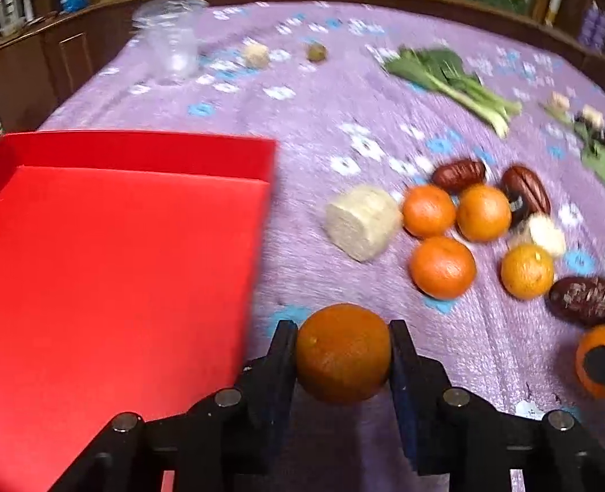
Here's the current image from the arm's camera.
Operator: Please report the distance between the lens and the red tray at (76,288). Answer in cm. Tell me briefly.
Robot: Somewhere near 16.4 centimeters.
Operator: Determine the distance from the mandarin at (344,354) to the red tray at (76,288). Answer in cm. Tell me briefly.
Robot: Close to 15.2 centimeters.
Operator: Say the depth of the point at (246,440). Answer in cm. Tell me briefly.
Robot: The camera is 7.3 centimeters from the point at (246,440).
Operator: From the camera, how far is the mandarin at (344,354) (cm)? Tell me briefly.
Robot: That's 10.3 centimeters.
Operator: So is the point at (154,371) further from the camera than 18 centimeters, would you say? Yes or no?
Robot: No.
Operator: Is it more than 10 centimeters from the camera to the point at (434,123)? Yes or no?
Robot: Yes.
